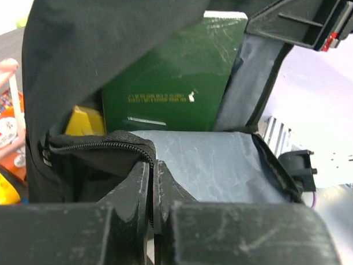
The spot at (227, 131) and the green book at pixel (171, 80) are twelve centimetres apart.
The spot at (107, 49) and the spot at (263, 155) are twenty-six centimetres apart.
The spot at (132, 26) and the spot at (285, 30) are seventeen centimetres apart.
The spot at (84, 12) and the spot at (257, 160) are twenty-seven centimetres apart.
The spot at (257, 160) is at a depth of thirty-five centimetres.
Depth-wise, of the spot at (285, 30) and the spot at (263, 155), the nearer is the spot at (285, 30).
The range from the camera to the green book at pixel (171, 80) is twenty-eight centimetres.
